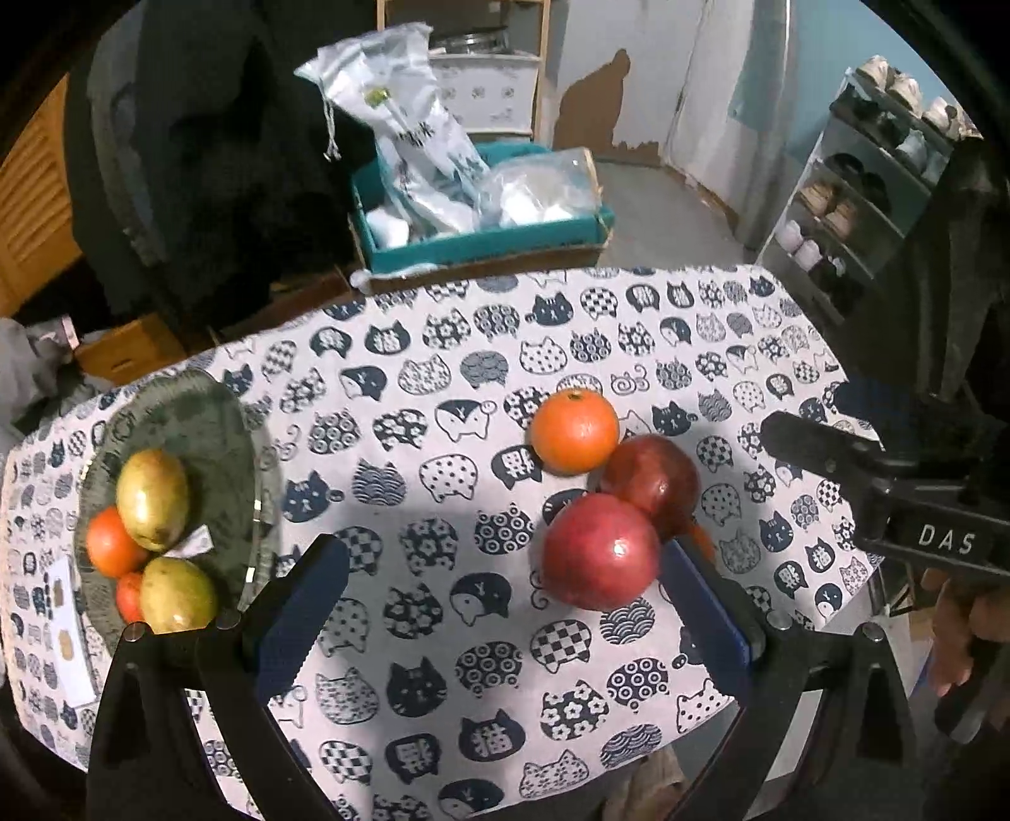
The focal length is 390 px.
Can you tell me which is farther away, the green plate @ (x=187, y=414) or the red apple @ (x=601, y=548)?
the green plate

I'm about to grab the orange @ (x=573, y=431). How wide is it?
2.4in

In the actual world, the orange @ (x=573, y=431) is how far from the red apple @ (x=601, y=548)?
3.3in

